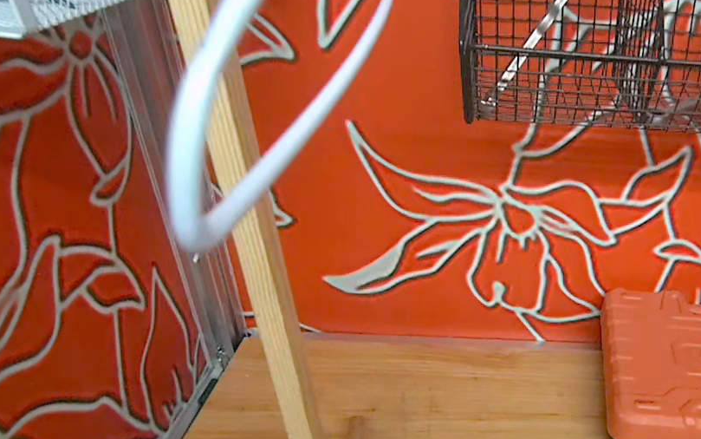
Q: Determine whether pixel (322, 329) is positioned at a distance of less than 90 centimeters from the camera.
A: yes
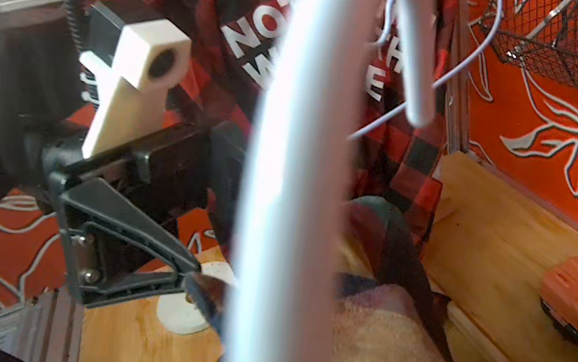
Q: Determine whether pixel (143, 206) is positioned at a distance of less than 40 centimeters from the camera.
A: yes
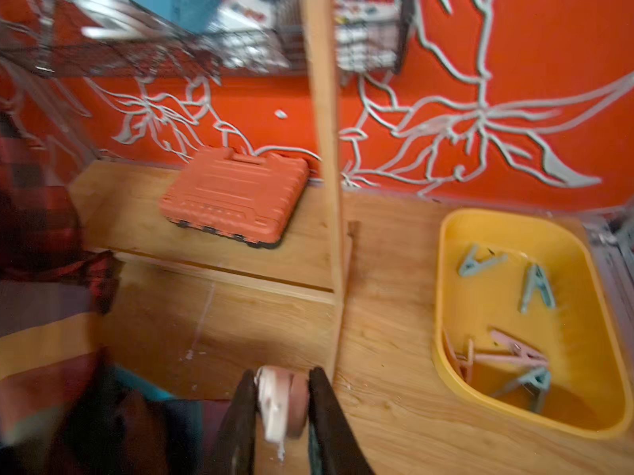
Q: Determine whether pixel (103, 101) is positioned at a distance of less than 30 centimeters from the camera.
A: no
